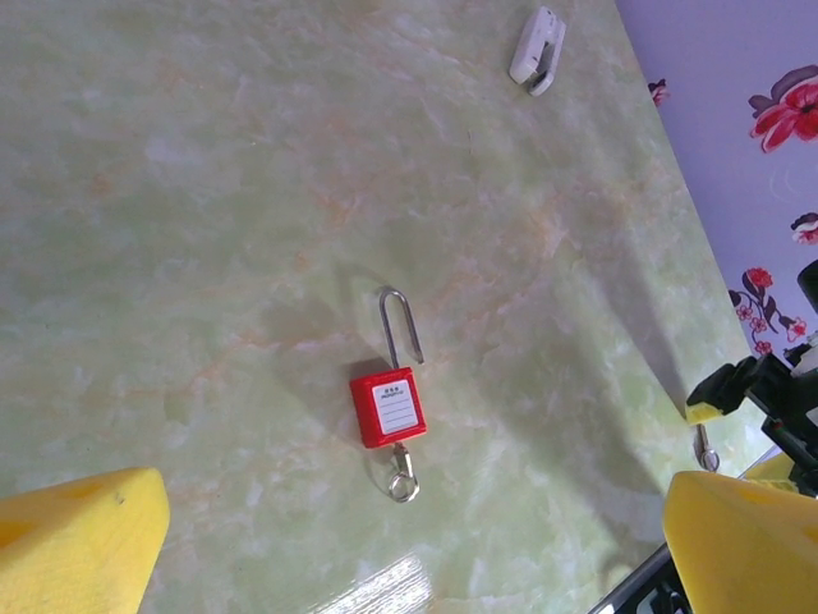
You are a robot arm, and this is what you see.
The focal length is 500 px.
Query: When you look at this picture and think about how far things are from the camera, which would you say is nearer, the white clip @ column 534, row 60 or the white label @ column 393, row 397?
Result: That's the white label.
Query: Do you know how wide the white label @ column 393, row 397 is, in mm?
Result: Around 24 mm, I'd say.
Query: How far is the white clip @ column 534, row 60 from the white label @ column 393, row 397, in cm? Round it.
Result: Around 37 cm, point to point.
